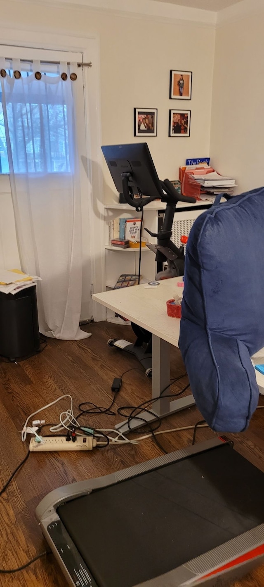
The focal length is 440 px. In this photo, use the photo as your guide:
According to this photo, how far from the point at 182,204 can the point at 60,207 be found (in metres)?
0.99

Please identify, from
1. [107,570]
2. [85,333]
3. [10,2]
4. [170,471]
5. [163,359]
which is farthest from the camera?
[85,333]

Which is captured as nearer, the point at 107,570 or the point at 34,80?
the point at 107,570

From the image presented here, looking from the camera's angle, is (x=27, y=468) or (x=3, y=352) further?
(x=3, y=352)

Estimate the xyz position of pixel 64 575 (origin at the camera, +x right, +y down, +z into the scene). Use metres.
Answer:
(-0.21, 0.85, 1.33)

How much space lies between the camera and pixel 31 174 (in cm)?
300

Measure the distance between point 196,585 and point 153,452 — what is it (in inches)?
31.4

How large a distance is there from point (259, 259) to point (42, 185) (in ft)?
6.82

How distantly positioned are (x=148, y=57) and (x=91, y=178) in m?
1.02

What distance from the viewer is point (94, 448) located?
82.0 inches

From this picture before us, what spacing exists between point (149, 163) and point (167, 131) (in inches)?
57.2

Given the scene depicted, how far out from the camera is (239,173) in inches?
142

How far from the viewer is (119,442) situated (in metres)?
2.11

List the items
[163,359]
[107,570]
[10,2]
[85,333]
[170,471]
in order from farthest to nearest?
[85,333] > [10,2] > [163,359] > [170,471] > [107,570]

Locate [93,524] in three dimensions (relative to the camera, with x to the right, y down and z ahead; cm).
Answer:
(-13, 75, 143)

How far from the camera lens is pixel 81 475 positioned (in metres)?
1.90

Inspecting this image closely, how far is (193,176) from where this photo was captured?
11.8ft

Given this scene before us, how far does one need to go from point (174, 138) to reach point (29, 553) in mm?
3116

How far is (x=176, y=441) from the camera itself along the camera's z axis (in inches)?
83.0

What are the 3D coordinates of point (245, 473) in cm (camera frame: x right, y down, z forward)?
(43, 69, 167)

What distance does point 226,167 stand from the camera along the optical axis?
147 inches

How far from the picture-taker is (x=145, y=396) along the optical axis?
251 cm
